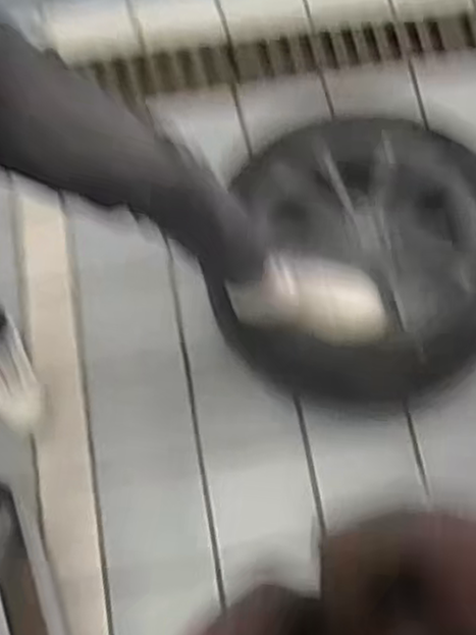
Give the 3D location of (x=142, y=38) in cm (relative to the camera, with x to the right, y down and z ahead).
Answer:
(-22.5, -65.7, 187.1)

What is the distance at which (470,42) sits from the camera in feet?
5.997

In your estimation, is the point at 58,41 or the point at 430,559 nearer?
the point at 430,559

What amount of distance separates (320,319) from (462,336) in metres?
0.303

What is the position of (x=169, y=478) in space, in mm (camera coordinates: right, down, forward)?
(-132, 310, 1447)

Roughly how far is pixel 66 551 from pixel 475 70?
1388 millimetres

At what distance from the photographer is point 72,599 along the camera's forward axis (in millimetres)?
1354

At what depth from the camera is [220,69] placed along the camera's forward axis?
5.917 feet

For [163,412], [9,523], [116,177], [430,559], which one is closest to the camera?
[430,559]

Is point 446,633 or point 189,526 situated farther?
point 189,526

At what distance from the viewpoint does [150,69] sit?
184.8cm

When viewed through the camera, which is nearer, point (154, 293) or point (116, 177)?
point (116, 177)

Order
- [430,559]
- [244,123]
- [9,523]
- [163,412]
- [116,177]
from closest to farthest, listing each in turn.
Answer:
[430,559]
[116,177]
[9,523]
[163,412]
[244,123]

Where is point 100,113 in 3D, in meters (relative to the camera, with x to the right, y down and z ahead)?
(-0.147, -0.217, 0.842)

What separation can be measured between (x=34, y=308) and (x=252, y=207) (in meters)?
0.520

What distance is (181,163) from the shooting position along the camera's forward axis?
89.2cm

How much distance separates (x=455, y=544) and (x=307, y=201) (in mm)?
1197

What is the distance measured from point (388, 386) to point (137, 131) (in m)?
0.773

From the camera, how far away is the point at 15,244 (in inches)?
65.41

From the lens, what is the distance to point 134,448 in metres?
1.481

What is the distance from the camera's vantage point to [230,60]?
1834 millimetres

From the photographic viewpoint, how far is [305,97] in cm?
178.7

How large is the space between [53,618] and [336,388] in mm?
663
